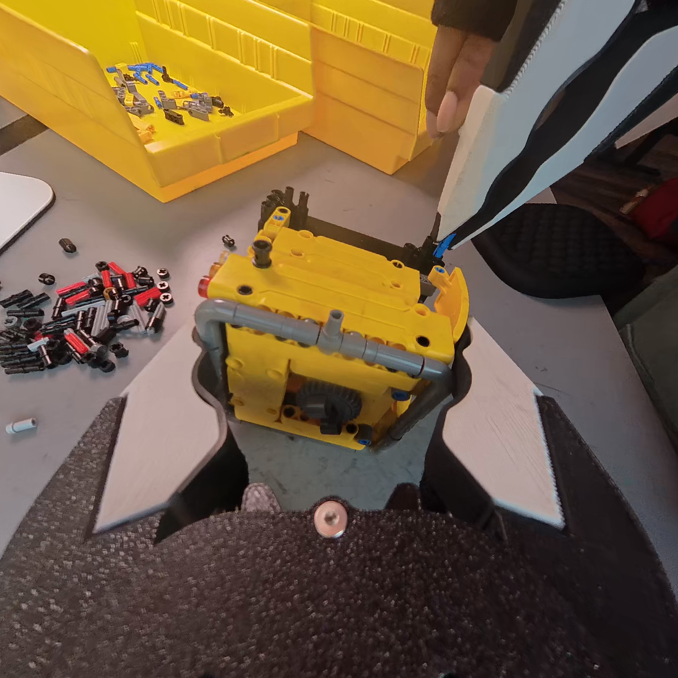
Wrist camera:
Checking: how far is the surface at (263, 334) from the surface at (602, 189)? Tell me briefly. roughly 305.1 cm
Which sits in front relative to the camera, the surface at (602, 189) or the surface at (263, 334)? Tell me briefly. That's the surface at (263, 334).
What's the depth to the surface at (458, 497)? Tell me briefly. Estimated at 6.8 cm.
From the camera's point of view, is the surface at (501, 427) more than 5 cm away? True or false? true
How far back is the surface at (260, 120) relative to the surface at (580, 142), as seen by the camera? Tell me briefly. About 14.7 cm further away.
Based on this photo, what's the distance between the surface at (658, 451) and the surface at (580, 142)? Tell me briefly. Roughly 21.9 cm.
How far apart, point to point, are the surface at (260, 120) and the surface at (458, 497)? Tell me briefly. Estimated: 32.8 cm.
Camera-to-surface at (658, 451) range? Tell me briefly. 20.0 cm from the camera.
